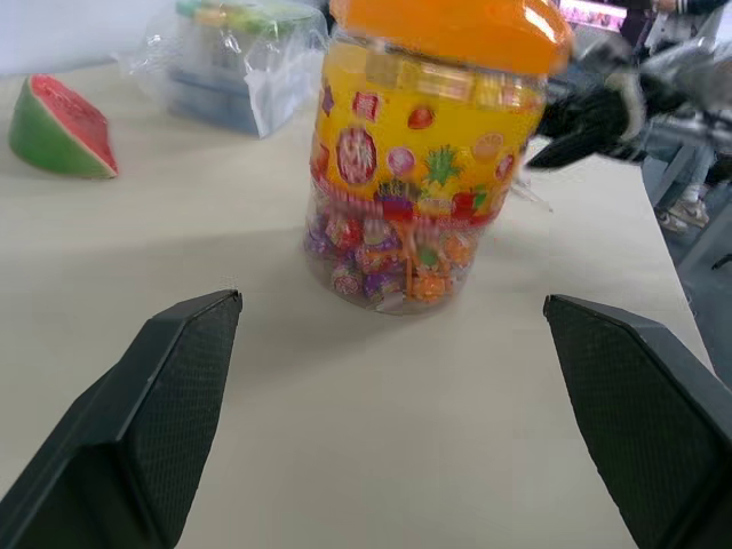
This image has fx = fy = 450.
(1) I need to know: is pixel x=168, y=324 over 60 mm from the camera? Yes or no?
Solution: Yes.
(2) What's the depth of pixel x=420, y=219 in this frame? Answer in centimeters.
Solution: Roughly 27 cm from the viewpoint.
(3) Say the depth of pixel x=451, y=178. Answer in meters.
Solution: The camera is 0.26 m from pixel x=451, y=178.
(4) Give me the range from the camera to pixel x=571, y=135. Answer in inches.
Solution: 15 in, roughly.
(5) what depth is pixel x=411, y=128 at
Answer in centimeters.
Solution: Its depth is about 24 cm.
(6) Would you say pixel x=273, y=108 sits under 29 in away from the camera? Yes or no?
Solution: Yes.
